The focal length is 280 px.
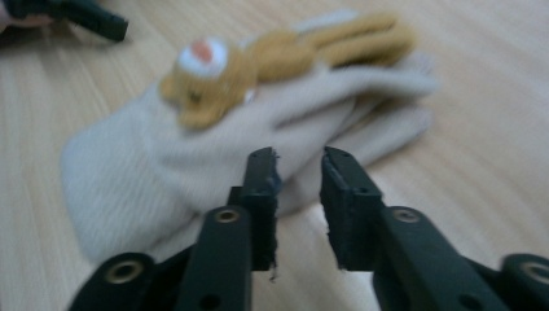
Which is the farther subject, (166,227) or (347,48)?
(347,48)

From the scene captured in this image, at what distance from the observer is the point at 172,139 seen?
126 millimetres

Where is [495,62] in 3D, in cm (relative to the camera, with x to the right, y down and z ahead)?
(13.4, -5.6, 17.0)

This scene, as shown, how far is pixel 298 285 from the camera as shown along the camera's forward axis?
12.8 cm

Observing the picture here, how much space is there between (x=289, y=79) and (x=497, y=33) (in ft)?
0.498

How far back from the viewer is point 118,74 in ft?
0.725

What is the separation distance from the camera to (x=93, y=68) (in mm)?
229

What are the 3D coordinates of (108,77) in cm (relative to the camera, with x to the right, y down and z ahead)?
(-13.1, -6.2, 22.1)

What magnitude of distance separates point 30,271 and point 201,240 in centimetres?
15.4

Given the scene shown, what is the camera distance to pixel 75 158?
13.5 cm

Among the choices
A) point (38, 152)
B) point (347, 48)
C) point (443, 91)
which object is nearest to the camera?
point (347, 48)

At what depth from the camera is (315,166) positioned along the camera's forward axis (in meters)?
0.134

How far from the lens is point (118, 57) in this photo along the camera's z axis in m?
0.231

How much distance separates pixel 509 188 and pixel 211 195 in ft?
0.455

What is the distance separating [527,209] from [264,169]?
0.128 metres

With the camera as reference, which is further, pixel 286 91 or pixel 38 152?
pixel 38 152

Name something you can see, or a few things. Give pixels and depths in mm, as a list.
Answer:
- bear [214, 78]: 118 mm
- glove [148, 170]: 126 mm

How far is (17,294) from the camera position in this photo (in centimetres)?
14.6
